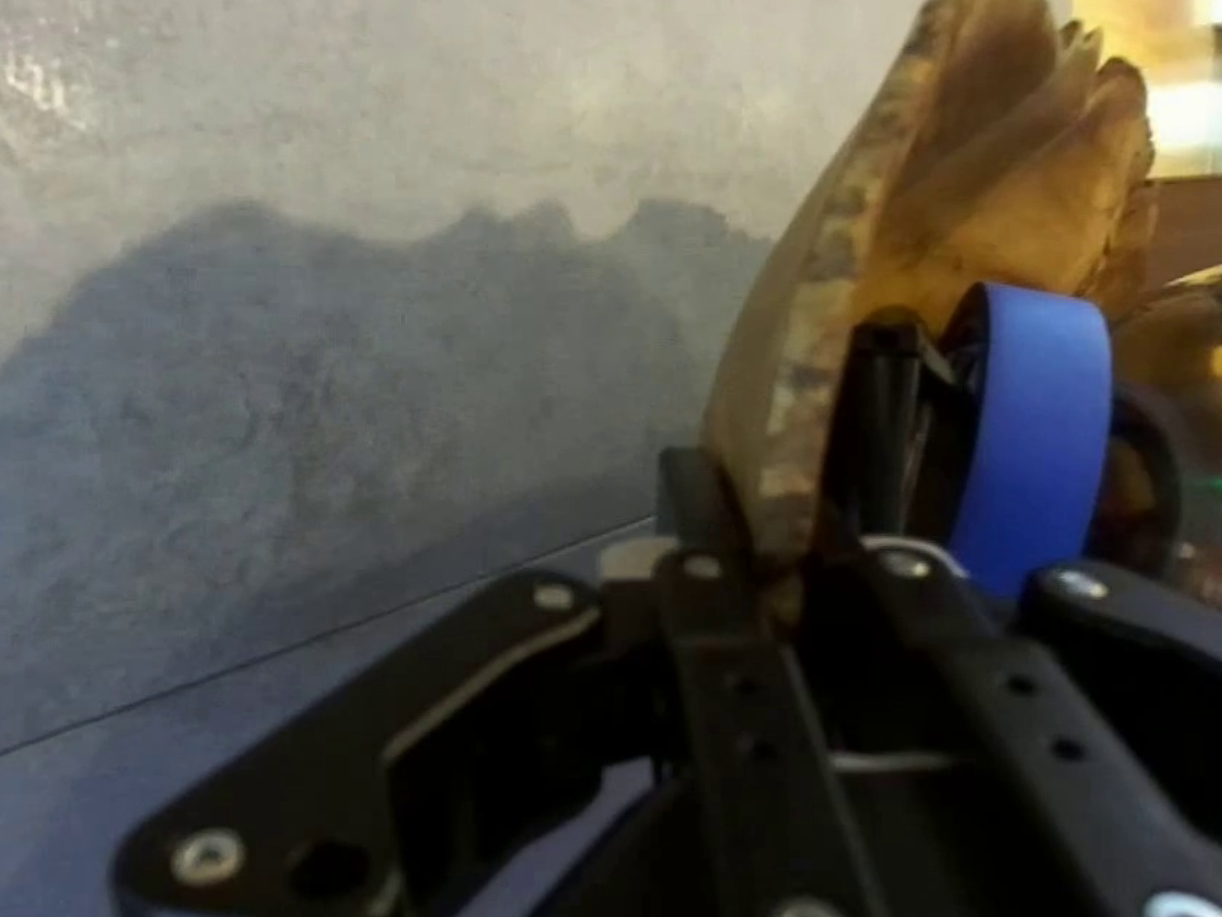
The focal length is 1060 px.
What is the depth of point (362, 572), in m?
0.239
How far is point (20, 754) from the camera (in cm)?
18.2
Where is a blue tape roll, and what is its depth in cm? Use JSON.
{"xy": [1033, 538], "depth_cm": 19.7}
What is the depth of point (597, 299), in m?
0.299
